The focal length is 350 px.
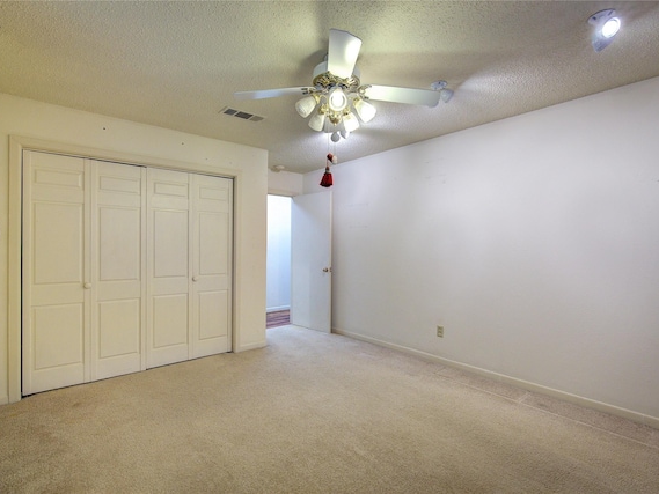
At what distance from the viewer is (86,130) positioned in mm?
3019

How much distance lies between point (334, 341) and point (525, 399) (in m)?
2.23

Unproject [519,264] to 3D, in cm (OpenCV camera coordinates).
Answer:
(171, 16, 321)

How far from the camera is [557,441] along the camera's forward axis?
2329 millimetres

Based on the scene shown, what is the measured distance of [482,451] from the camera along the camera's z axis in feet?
7.18

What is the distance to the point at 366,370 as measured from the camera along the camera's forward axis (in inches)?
139

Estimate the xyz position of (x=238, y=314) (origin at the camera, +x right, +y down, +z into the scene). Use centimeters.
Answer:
(-107, 78, 401)

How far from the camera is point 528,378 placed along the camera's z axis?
3.14 metres

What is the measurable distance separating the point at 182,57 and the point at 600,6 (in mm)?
2310

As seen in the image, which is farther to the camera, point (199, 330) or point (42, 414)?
point (199, 330)

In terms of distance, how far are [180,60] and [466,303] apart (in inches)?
127

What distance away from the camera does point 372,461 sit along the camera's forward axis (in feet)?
6.78

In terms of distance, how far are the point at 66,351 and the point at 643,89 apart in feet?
16.4

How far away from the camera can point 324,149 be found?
165 inches

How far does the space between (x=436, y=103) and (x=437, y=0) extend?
0.63 metres

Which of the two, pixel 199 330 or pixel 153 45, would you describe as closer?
pixel 153 45

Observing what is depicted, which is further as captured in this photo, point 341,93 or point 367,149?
point 367,149

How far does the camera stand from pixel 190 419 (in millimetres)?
2483

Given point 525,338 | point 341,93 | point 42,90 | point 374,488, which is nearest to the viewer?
point 374,488

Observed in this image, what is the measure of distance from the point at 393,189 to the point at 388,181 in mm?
128

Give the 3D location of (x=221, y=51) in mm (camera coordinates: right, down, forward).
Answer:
(-662, -1199, 2118)

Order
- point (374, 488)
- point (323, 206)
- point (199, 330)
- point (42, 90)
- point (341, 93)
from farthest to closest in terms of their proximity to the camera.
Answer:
1. point (323, 206)
2. point (199, 330)
3. point (42, 90)
4. point (341, 93)
5. point (374, 488)

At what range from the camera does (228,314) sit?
13.2ft
